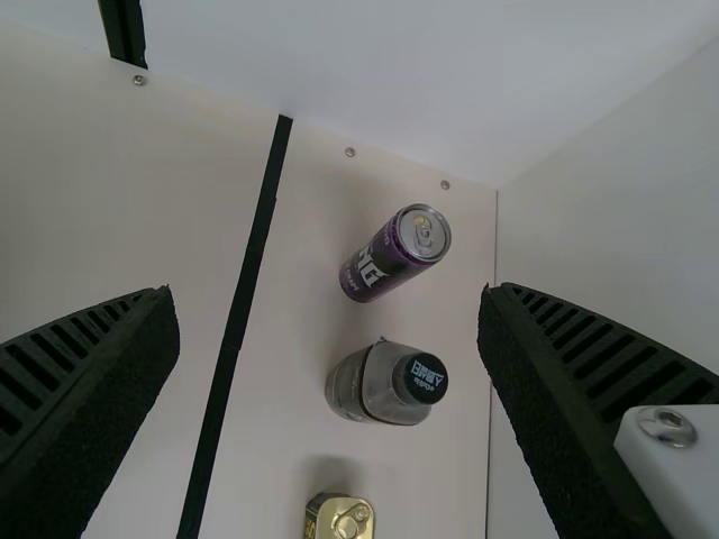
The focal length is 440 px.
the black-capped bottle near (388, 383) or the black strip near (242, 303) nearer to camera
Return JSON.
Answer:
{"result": "black-capped bottle"}
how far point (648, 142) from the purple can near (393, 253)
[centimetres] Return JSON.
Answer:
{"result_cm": 27.0}
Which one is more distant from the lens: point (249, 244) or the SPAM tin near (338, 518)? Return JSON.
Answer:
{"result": "point (249, 244)"}
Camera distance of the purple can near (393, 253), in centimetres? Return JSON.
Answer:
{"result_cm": 38.5}
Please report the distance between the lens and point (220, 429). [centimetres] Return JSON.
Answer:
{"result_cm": 41.8}
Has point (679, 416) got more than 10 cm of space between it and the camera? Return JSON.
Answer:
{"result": false}
